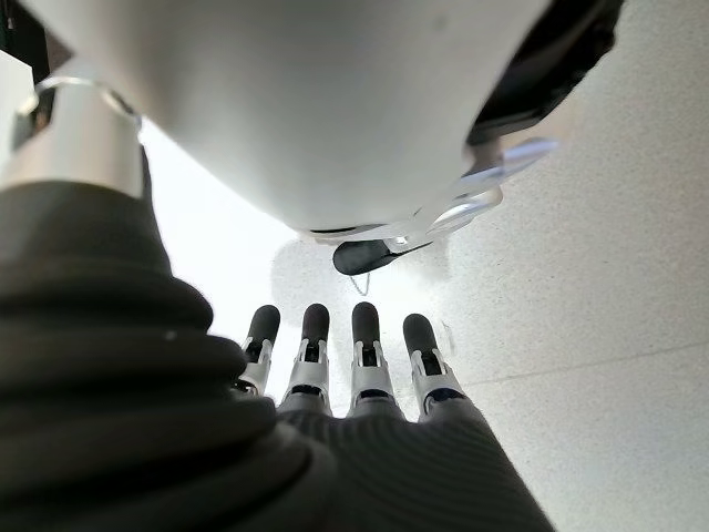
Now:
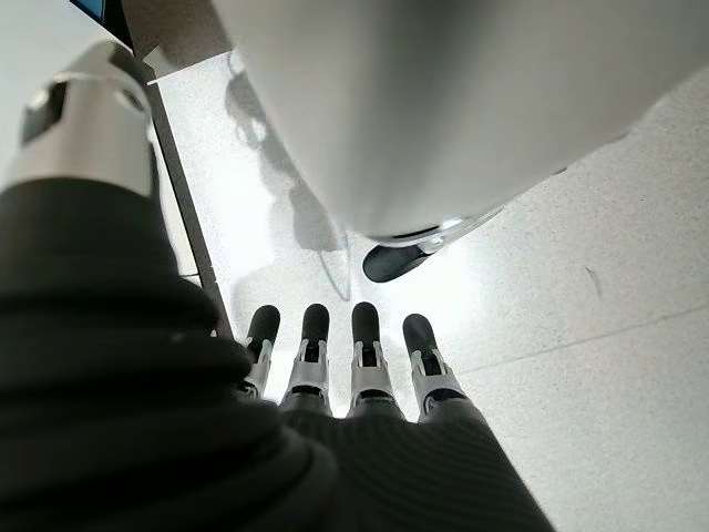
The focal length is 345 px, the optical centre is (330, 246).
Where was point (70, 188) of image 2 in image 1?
on the gripper
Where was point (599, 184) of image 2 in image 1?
[463, 246]
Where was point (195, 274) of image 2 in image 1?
hidden
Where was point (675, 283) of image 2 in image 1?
[519, 345]
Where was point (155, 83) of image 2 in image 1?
hidden
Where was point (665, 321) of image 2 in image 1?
[507, 380]
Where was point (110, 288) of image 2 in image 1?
on the gripper
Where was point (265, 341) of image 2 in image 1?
on the gripper
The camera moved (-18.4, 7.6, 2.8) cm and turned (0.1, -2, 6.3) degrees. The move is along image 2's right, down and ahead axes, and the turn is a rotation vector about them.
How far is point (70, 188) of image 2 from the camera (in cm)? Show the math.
Match in image 1: it moves with the camera, so can't triangulate
Depth ≈ 6.1 cm
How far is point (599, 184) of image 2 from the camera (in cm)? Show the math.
Match in image 1: (463, 246)
Lens distortion: too large to triangulate
Depth ≈ 58.1 cm
